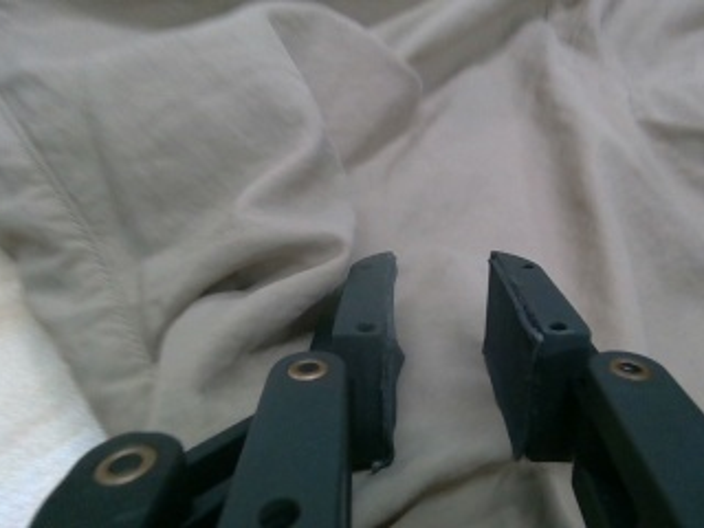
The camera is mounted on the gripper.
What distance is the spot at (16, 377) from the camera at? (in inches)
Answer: That's 4.3 inches.
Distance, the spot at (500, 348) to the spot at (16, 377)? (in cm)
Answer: That's roughly 10.3 centimeters.
